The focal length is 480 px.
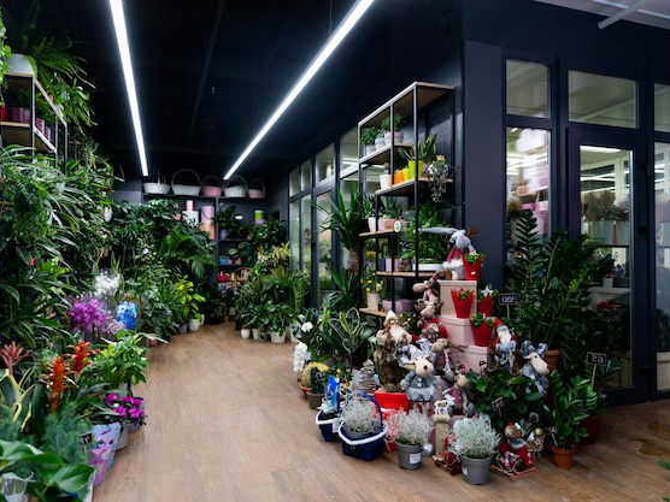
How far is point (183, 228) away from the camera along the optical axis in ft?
28.2

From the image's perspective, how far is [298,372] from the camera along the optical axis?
15.6 ft

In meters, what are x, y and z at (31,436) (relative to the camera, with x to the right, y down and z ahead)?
(-1.33, 0.82, 2.16)

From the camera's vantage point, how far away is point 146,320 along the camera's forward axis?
6.01 m

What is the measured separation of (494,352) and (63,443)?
2370 mm

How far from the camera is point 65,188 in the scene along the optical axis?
322 centimetres

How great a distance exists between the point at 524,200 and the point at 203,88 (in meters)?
4.05

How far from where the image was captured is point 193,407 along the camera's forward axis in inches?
155

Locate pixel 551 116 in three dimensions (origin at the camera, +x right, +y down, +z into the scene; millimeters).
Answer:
(1758, -1096, 3883)

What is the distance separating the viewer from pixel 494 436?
263 centimetres

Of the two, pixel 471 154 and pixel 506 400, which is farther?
pixel 471 154

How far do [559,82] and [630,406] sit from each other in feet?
8.93

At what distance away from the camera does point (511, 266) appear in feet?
11.9

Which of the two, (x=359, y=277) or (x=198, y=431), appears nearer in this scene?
(x=198, y=431)

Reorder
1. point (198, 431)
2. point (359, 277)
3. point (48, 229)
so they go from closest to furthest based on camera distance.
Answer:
point (48, 229), point (198, 431), point (359, 277)

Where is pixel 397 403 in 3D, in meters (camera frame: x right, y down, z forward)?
(0.41, 1.01, 3.17)

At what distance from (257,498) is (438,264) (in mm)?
2087

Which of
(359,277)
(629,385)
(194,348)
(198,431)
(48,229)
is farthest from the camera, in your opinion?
(194,348)

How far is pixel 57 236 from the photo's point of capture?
3179 mm

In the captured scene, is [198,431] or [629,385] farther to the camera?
[629,385]

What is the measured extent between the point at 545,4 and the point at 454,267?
232 centimetres

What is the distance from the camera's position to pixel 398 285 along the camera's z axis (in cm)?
460

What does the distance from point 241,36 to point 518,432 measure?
455cm
